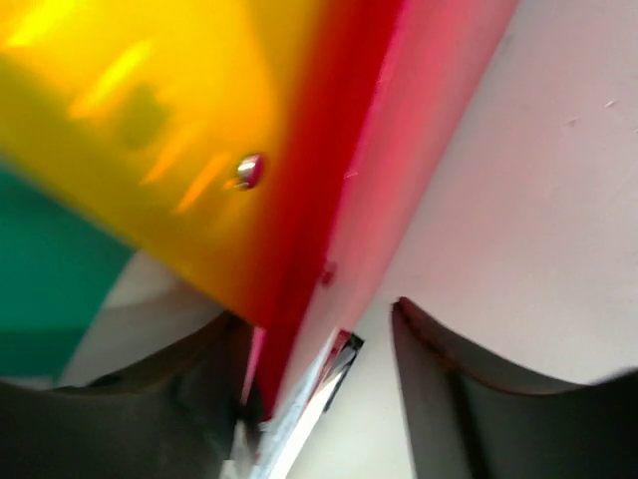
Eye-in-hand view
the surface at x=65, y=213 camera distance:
7 centimeters
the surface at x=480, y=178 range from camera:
29 centimeters
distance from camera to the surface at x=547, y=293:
29 centimeters
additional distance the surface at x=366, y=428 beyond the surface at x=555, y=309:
10 centimeters
